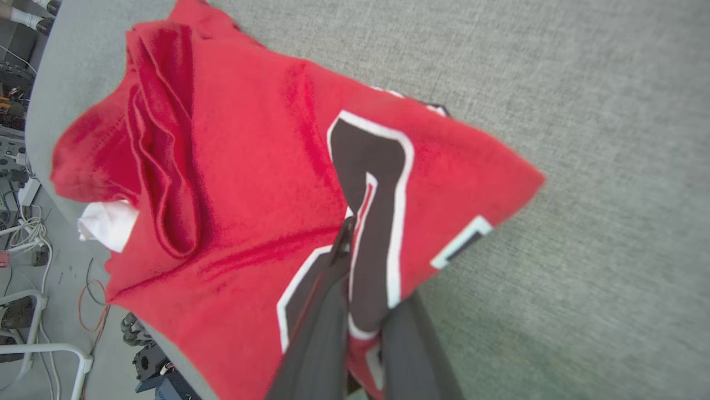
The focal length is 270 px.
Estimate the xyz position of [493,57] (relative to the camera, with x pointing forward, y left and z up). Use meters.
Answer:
(0.100, -0.052, 0.053)

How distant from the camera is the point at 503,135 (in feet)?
0.315

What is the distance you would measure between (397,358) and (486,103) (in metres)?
0.090

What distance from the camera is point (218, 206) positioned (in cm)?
13.7

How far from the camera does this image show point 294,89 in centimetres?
11.9

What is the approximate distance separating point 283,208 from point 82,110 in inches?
11.22

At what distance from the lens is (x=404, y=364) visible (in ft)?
0.182

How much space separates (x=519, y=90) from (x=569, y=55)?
0.019 metres

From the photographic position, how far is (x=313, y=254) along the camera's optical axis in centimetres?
10.6

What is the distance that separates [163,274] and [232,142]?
0.252ft

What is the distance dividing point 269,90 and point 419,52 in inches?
2.64

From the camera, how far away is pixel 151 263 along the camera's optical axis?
0.135 meters

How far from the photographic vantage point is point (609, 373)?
0.079 m

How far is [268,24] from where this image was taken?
5.86 inches

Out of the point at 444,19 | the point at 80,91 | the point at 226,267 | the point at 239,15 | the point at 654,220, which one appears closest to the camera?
the point at 654,220

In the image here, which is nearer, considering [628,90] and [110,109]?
[628,90]

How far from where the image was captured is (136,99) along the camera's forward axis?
136mm

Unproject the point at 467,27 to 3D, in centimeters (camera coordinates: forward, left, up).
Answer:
(10.5, -4.5, 6.7)

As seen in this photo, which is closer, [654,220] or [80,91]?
[654,220]

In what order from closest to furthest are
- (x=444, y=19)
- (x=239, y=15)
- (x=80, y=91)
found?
(x=444, y=19), (x=239, y=15), (x=80, y=91)

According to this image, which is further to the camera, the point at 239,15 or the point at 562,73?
the point at 239,15

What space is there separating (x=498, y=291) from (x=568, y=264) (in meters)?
0.023

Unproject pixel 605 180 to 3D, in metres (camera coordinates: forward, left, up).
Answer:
(0.083, -0.079, 0.006)
